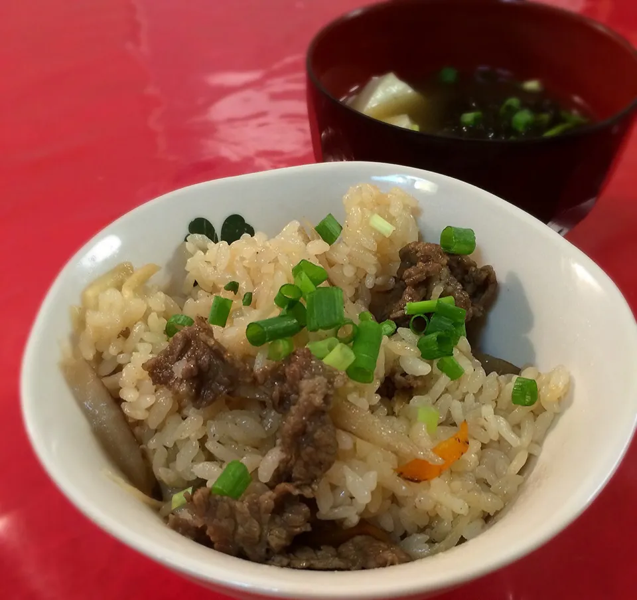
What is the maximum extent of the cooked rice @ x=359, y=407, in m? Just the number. 0.104
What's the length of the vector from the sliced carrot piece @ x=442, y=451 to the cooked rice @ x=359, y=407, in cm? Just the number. 2.0
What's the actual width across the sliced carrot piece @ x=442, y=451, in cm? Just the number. 0.5
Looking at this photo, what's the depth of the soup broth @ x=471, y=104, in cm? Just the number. 30.6
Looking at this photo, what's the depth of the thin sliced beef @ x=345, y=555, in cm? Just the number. 18.3
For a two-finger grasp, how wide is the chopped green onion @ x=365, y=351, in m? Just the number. 0.006
